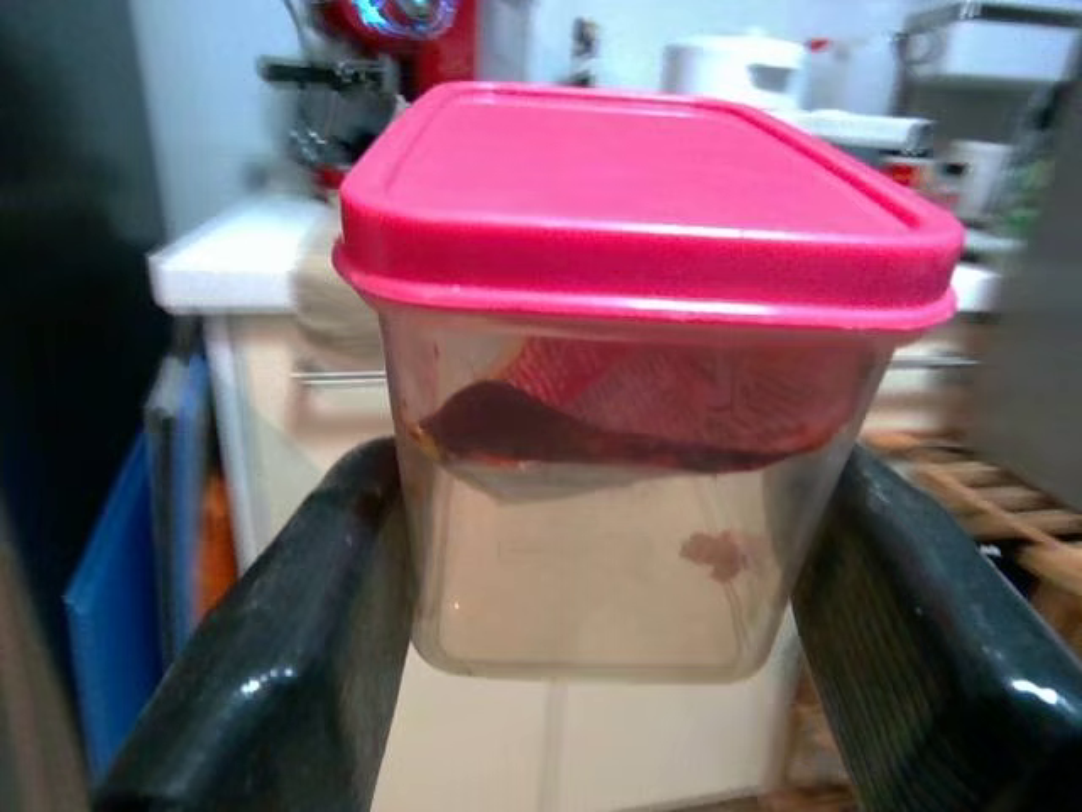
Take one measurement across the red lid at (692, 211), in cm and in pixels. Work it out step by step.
Physical span ≈ 5.5 cm
Opposite edges: (341, 188), (960, 229)
Apparent span = √((960 − 341)² + (229 − 188)²) = 620 px
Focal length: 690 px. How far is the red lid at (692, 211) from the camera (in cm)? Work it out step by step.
Distance from the camera = focal length × physical span / apparent span = 690 × 5.5 / 620 = 6.1 cm
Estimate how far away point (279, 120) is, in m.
0.952
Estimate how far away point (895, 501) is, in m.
0.072
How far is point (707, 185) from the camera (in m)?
0.070
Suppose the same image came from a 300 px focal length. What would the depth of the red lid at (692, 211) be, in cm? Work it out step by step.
Distance from the camera = focal length × physical span / apparent span = 300 × 5.5 / 620 = 2.7 cm
